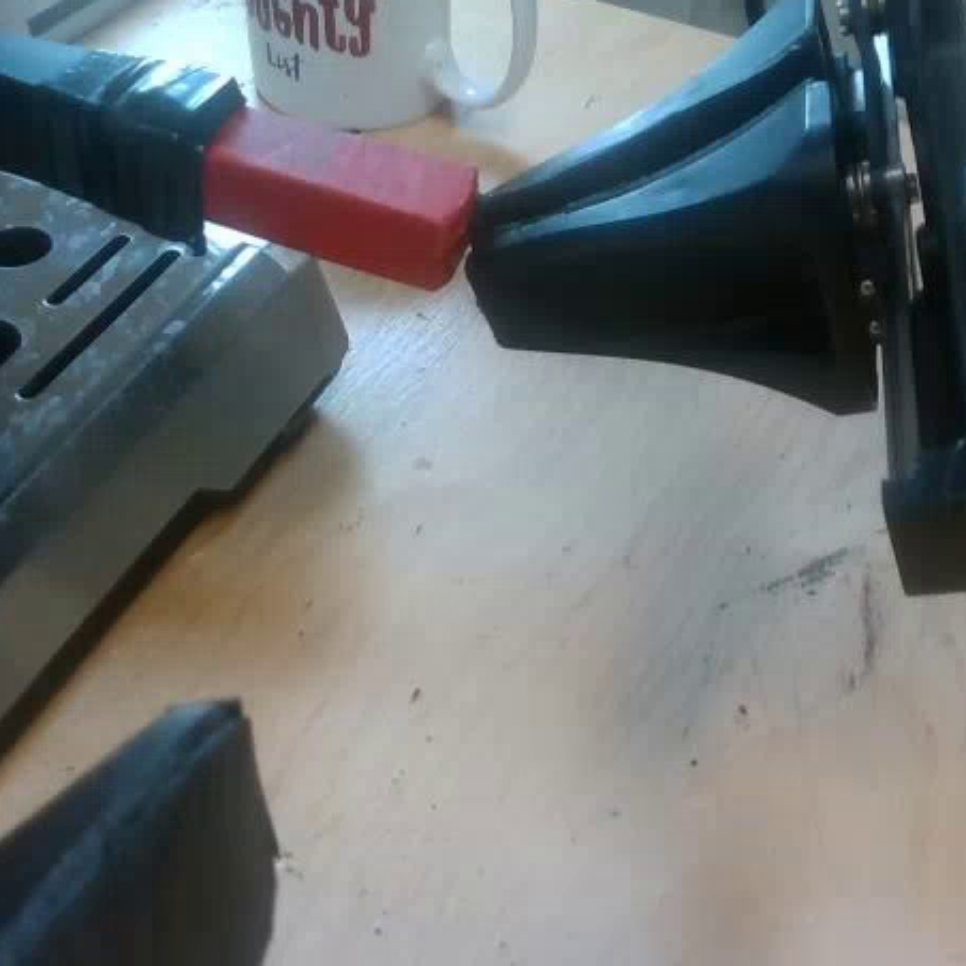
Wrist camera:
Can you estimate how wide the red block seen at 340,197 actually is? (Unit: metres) 0.022m.
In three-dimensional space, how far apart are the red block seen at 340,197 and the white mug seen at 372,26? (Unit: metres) 0.291m.
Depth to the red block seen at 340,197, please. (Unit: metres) 0.227m.
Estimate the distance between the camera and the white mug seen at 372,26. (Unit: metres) 0.488m.
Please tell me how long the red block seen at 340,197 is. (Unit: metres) 0.047m.
